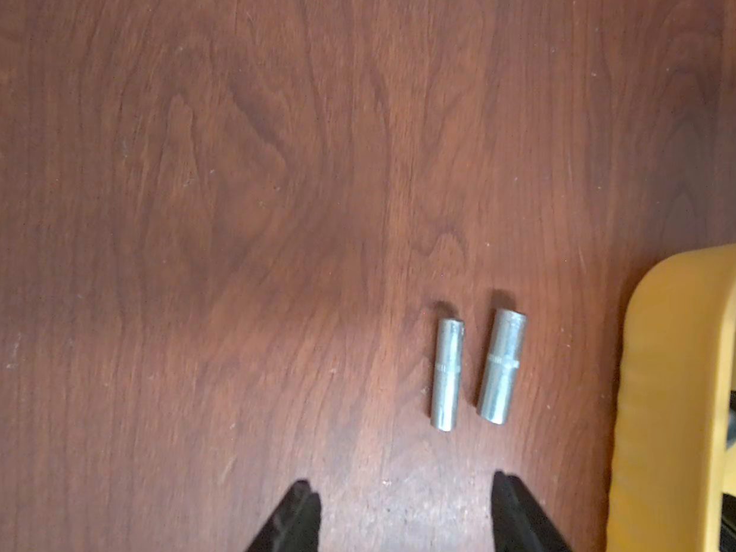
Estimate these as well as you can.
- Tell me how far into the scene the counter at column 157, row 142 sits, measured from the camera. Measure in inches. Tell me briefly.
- Measured from the camera, the counter at column 157, row 142 is 6.8 in away.
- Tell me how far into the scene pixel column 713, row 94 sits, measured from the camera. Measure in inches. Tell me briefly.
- Measured from the camera, pixel column 713, row 94 is 8.0 in away.
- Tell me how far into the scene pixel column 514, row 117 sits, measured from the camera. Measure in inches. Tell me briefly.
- Measured from the camera, pixel column 514, row 117 is 7.5 in away.
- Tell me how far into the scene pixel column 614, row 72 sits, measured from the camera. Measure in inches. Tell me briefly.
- Measured from the camera, pixel column 614, row 72 is 7.7 in away.
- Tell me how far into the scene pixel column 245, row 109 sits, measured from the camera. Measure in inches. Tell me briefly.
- Measured from the camera, pixel column 245, row 109 is 6.9 in away.
